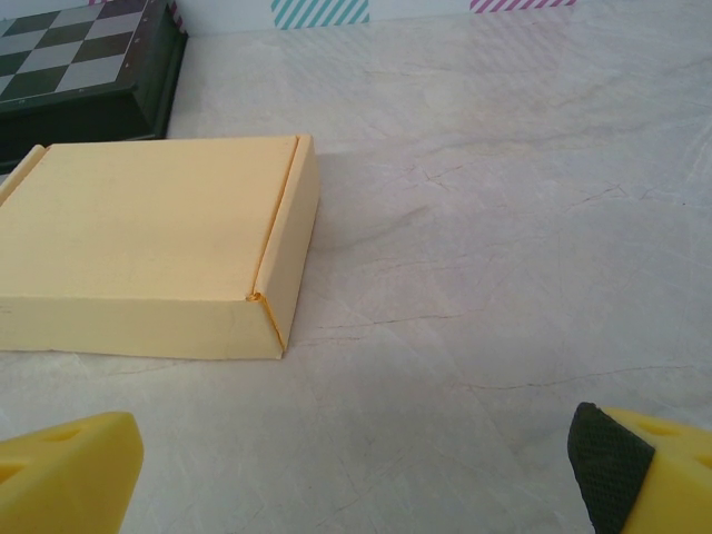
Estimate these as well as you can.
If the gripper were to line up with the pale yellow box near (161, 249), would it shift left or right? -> left
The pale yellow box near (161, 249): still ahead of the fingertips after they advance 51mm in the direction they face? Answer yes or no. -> yes
